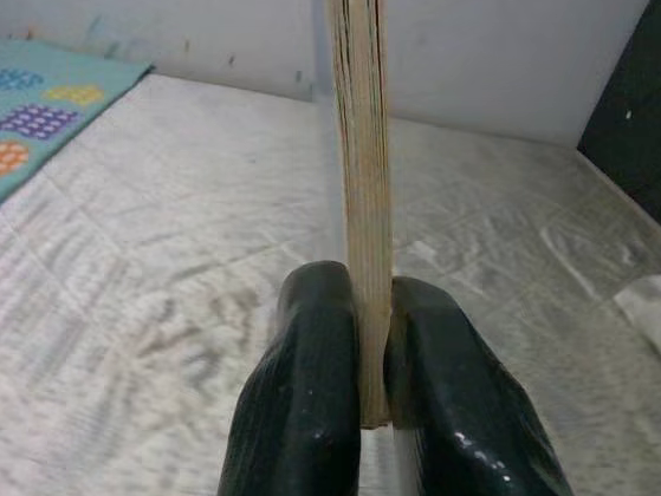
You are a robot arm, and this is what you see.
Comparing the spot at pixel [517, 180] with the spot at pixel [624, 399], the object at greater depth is the spot at pixel [517, 180].
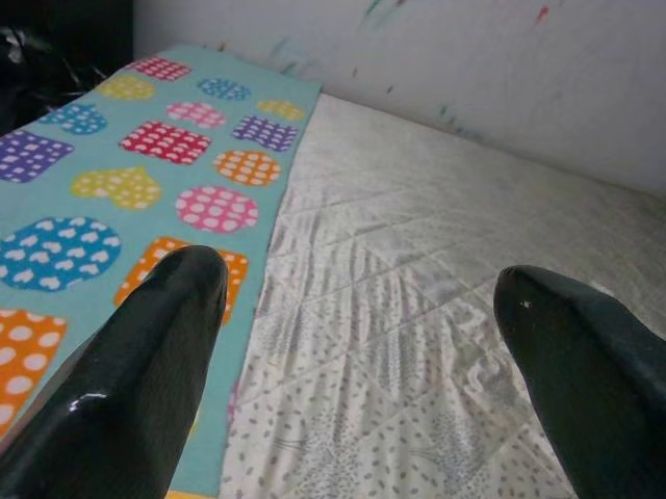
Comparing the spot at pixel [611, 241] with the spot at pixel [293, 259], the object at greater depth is the spot at pixel [611, 241].
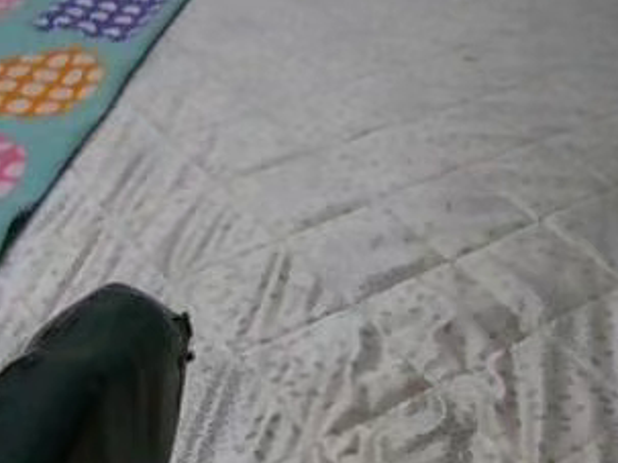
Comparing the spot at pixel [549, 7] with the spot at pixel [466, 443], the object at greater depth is the spot at pixel [549, 7].
